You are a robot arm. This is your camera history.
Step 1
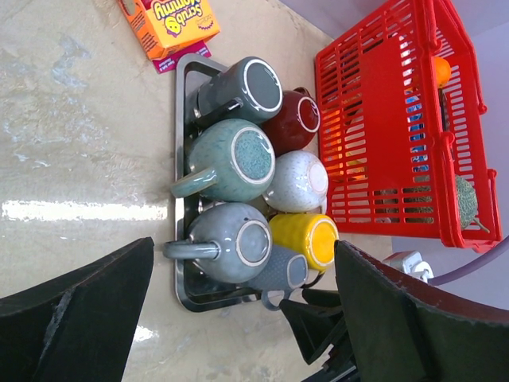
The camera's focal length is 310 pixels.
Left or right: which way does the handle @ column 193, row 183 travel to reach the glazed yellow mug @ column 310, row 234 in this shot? right
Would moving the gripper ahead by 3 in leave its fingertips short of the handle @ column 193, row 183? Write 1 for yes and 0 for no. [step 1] 1
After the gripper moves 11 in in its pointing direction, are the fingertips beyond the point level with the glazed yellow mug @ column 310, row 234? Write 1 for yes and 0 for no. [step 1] 1
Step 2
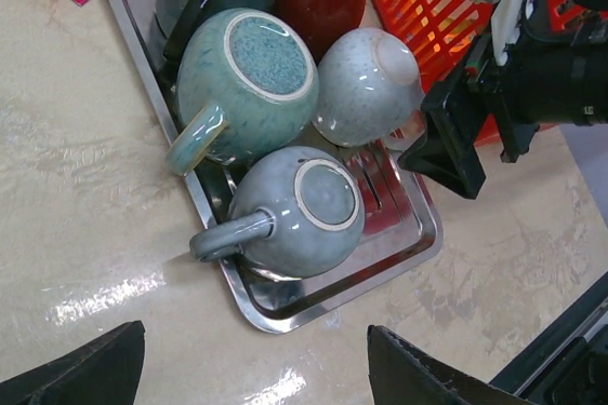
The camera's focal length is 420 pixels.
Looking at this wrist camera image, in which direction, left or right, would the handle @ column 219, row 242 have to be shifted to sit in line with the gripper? right
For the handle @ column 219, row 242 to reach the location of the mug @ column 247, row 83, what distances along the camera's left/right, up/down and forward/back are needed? right by 0.7 in, up by 4.2 in, forward by 0.4 in
